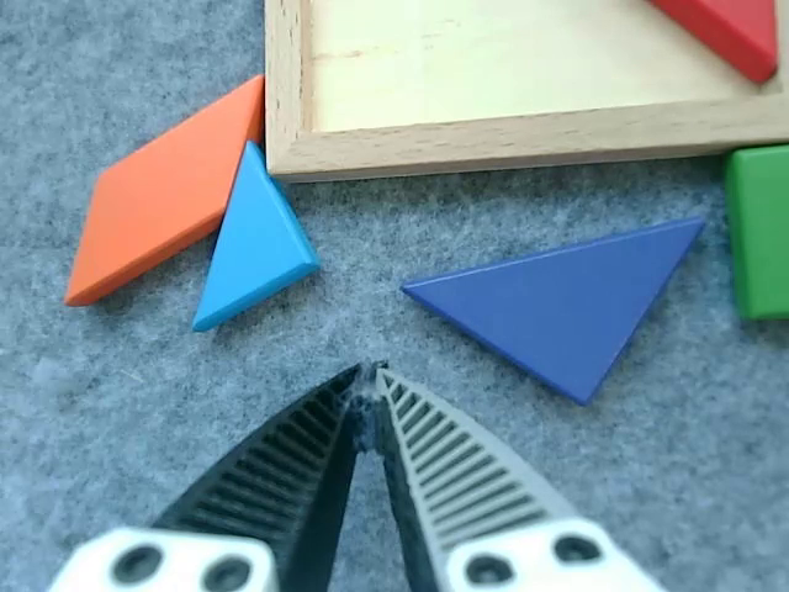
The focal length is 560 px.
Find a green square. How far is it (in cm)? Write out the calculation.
Location: (758, 236)
Edges: (756, 148), (756, 320)
Size in pixels = 320 - 148 = 172 px
Physical size ≈ 3.5 cm
Distance = focal length × physical size / size in pixels = 560 × 3.5 / 172 = 11.4 cm
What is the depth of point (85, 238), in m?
0.140
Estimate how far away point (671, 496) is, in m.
0.122
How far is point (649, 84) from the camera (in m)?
0.124
